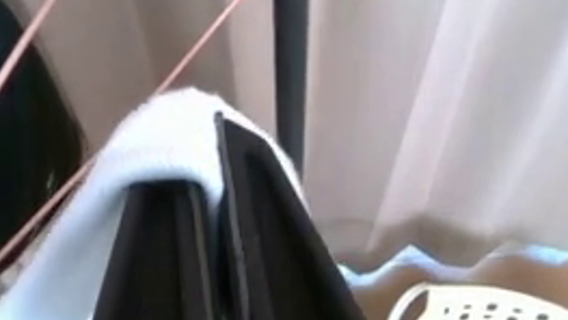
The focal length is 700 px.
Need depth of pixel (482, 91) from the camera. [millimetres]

Pixel (482, 91) sits about 979 millimetres away.

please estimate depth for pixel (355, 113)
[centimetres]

Estimated at 97.6 centimetres.

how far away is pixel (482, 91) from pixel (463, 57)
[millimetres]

About 90 millimetres apart.

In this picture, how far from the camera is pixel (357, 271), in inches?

About 55.8 inches.

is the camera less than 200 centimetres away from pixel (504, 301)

Yes.

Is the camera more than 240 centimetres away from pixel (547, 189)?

No.

